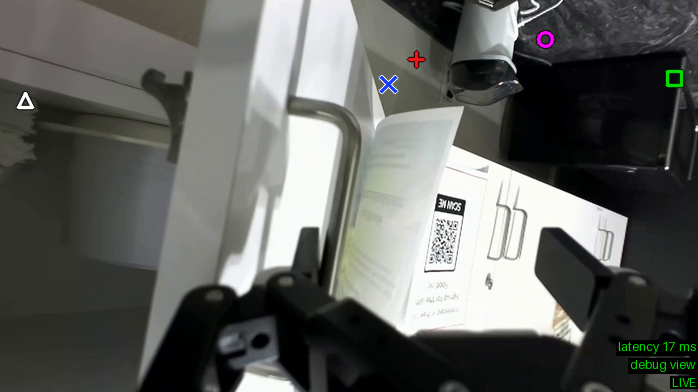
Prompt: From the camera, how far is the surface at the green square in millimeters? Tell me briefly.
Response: Depth: 1182 millimetres.

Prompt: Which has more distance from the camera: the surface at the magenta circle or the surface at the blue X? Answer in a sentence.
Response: The surface at the magenta circle, it's more distant.

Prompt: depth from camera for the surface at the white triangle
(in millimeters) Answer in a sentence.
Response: That's 319 millimetres.

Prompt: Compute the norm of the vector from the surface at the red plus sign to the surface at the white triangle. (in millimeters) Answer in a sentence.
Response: That's roughly 929 millimetres.

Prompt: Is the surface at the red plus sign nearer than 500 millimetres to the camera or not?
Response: no

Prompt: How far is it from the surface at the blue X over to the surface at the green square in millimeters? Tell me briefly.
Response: Close to 879 millimetres.

